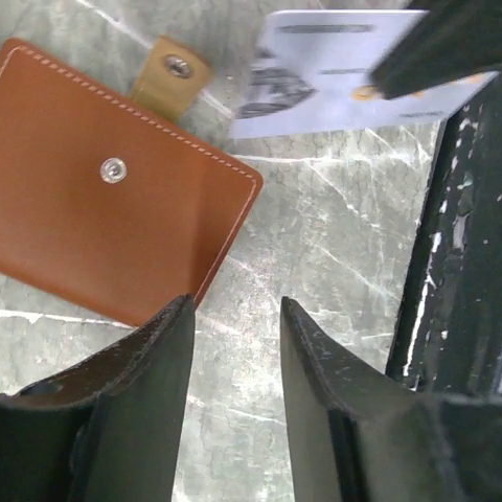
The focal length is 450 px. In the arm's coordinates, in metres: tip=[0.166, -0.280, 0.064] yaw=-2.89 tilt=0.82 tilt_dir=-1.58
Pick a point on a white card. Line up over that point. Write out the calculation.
White card: pixel (310, 94)
Spot straight below the gripper: (216, 287)
Error right in the image ≈ 0.018 m
Error up in the image ≈ 0.066 m
Image right, in the arm's axes = (cos(yaw), sin(yaw)) = (cos(-2.89), sin(-2.89)) = (-0.969, -0.249)
Image up, in the arm's axes = (-sin(yaw), cos(yaw)) = (0.249, -0.969)
Move = error right × image right + error up × image up = 0.018 × (-0.969, -0.249) + 0.066 × (0.249, -0.969) = (-0.001, -0.068) m
Target = tip + move = (0.166, -0.280) + (-0.001, -0.068) = (0.165, -0.348) m
Length of the move = √((-0.001)² + (-0.068)²) = 0.068 m
Lined up before moving (within 0.02 m)? 0.068 ≥ 0.02, so no
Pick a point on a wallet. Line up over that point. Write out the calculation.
Wallet: pixel (82, 198)
Spot straight below the gripper: (216, 287)
Error right in the image ≈ -0.051 m
Error up in the image ≈ 0.036 m
Image right, in the arm's axes = (cos(yaw), sin(yaw)) = (cos(-2.89), sin(-2.89)) = (-0.969, -0.249)
Image up, in the arm's axes = (-sin(yaw), cos(yaw)) = (0.249, -0.969)
Move = error right × image right + error up × image up = -0.051 × (-0.969, -0.249) + 0.036 × (0.249, -0.969) = (0.058, -0.022) m
Target = tip + move = (0.166, -0.280) + (0.058, -0.022) = (0.224, -0.302) m
Length of the move = √(0.058² + (-0.022)²) = 0.062 m
Lined up before moving (within 0.02 m)? 0.062 ≥ 0.02, so no
